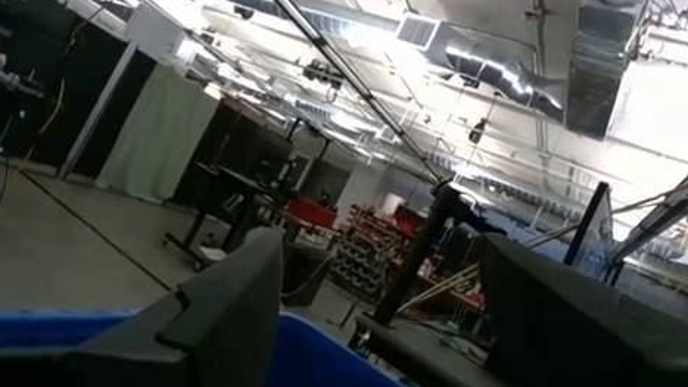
Depth to the spot at pixel x=401, y=127, please. [m]
Answer: 5.64 m
How far from the camera would you say the spot at pixel x=155, y=106 is? [m]
Answer: 4.85 m
Which is the far one, the spot at pixel x=212, y=378 or the spot at pixel x=360, y=177?
Answer: the spot at pixel x=360, y=177
